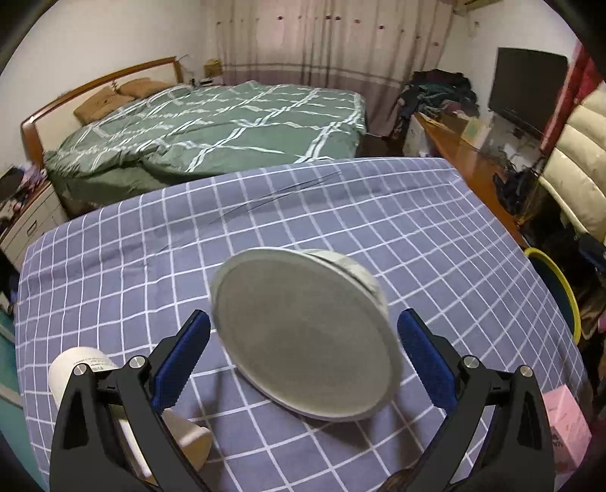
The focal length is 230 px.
**What is the depth value of pixel column 281, row 163?**
624 millimetres

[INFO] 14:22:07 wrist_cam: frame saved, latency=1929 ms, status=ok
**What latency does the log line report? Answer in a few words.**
1929 ms

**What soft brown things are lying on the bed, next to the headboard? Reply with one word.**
Pillows

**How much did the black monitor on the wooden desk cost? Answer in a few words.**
Can't tell from the photo

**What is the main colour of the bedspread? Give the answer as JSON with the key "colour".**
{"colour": "green"}

**Is the camera more than 40 millimetres away from the tipped paper bowl located at column 303, row 333? Write 1 for yes and 0 for no.**
1

